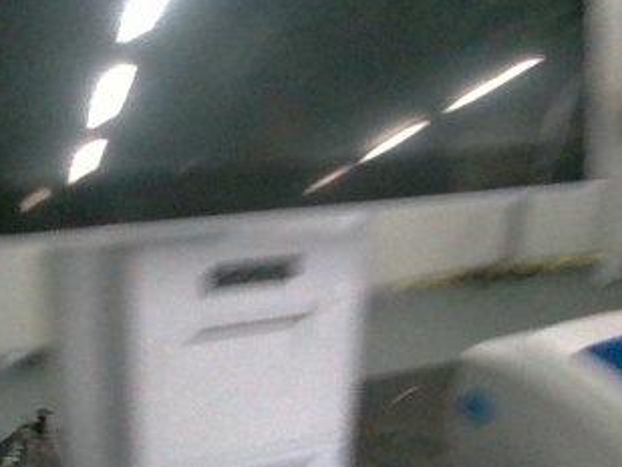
From the camera, how far is the surface at 610,383, in millimetres?
Answer: roughly 495 mm
Which object lies further away from the lens, the surface at 349,284 or the surface at 260,63?
Answer: the surface at 349,284
If I'm looking through this camera, how far away is the surface at 353,347, in millimetres?
Answer: roughly 459 mm
